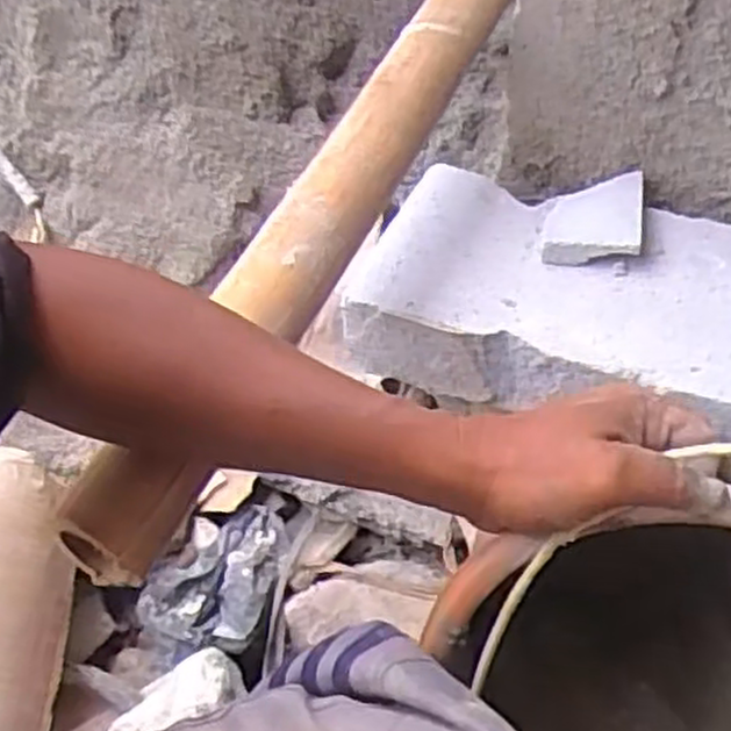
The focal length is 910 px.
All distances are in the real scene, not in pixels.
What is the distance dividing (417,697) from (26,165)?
0.67 m

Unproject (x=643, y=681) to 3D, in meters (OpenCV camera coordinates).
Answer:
(0.182, 0.206, 0.600)

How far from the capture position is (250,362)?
0.41 m

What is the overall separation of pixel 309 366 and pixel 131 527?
0.385 feet

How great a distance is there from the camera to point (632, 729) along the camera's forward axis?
59.5cm

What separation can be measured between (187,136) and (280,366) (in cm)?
43.7

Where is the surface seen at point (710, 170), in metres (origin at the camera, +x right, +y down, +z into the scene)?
(0.273, -0.154, 0.703)

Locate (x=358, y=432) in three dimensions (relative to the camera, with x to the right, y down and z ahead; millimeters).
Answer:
(-3, 30, 407)

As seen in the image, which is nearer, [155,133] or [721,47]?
[721,47]

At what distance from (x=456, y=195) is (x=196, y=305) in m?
0.37

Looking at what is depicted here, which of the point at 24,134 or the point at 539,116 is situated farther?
the point at 24,134

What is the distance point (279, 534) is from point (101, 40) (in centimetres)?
44.7

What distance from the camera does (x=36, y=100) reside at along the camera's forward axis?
818mm

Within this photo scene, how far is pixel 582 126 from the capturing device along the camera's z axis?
718mm

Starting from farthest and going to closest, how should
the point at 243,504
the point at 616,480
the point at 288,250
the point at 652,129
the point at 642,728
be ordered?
the point at 243,504
the point at 652,129
the point at 642,728
the point at 288,250
the point at 616,480

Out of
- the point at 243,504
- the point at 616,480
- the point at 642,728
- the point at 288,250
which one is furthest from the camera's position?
the point at 243,504

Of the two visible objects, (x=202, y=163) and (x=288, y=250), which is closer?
(x=288, y=250)

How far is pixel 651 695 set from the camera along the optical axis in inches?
23.46

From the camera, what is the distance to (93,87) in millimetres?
792

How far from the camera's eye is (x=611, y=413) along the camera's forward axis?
1.312 feet

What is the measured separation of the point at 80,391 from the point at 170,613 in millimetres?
376

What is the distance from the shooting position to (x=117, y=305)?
0.40 metres

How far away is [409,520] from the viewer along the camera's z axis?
72.4 centimetres
